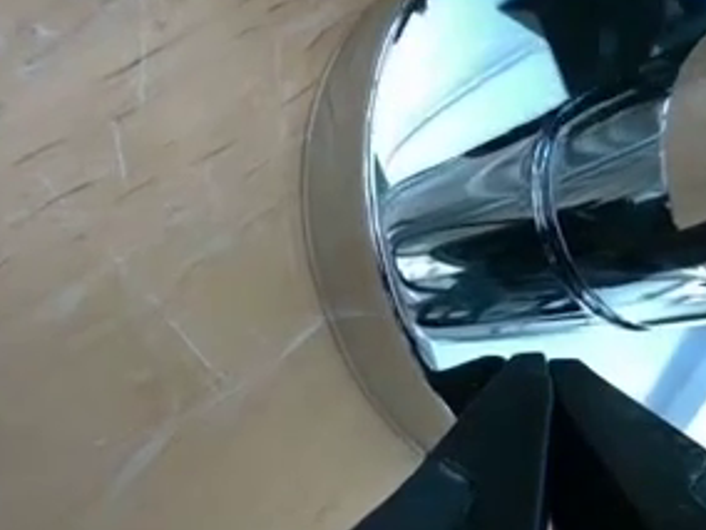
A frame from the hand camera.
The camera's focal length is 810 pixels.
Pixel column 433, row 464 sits 73 mm from the camera.
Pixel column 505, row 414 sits 83 mm from the camera.
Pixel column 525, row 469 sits 70 mm from the camera.
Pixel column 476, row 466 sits 71 mm from the camera.
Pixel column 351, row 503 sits 100 mm from the camera.
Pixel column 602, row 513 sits 72 mm from the camera.
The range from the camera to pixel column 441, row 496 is 66 mm.
